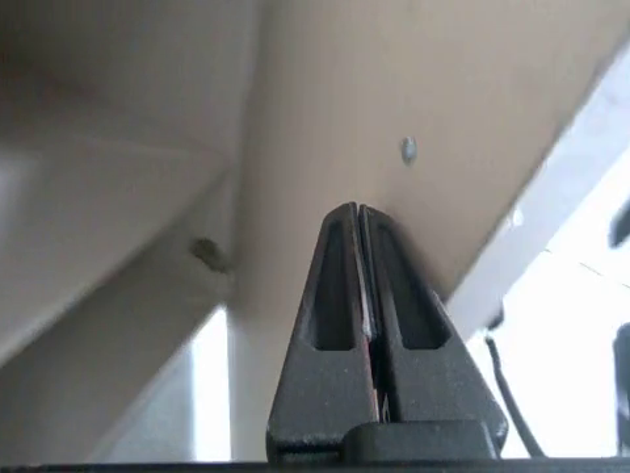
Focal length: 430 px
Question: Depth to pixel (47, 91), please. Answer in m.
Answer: About 0.535 meters

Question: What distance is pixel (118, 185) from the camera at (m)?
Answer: About 0.457 meters

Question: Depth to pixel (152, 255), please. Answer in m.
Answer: About 0.696 meters

